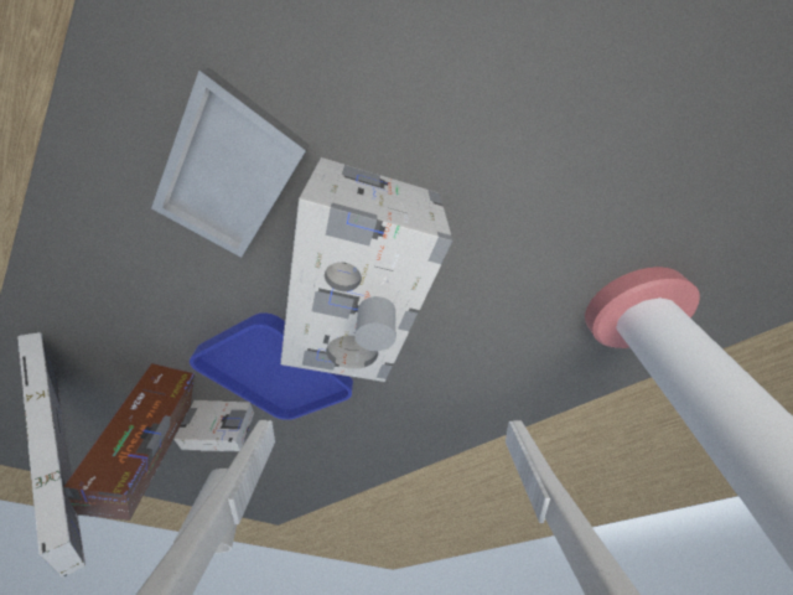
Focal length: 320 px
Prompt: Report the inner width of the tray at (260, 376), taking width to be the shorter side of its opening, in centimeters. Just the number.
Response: 11.3

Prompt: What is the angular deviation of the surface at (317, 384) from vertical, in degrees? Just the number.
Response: 90

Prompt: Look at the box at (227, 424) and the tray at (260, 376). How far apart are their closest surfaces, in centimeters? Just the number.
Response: 2.4

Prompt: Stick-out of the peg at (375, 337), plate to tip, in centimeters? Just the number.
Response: 2.5

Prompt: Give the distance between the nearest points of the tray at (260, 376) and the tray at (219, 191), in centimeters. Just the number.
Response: 7.4

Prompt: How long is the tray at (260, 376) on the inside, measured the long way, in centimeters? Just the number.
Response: 14.4

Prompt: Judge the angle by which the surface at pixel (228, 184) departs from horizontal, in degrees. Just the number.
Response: 0

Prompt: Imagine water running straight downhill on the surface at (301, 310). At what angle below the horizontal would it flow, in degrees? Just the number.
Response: 0

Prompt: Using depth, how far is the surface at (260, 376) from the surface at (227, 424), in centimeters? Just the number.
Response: 8.3

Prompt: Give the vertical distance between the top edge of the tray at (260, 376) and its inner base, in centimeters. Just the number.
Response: 1.2

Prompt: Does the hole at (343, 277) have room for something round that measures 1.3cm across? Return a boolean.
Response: true

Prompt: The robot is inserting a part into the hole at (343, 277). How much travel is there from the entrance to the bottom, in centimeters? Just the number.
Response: 2.1

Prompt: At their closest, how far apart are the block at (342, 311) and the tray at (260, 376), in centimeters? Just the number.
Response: 2.6

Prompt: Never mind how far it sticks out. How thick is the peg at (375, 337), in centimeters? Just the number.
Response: 2.6

